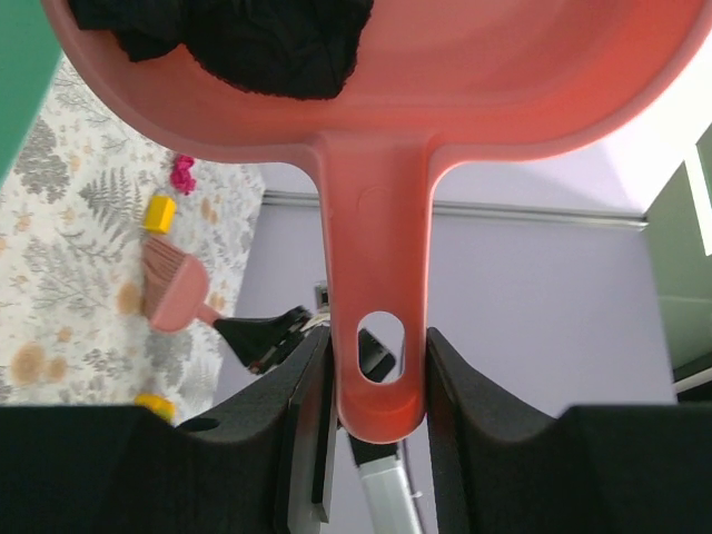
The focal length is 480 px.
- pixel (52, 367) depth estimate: 532 millimeters
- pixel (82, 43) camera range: 105 millimeters
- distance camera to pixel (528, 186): 1120 millimeters
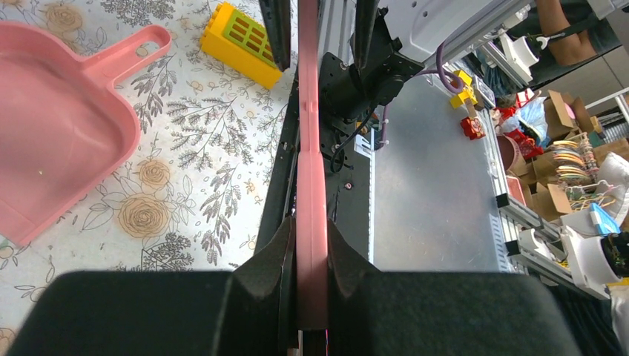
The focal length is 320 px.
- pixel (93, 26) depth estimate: 312 millimeters
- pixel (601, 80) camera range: 3214 millimeters
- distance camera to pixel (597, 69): 3223 millimeters
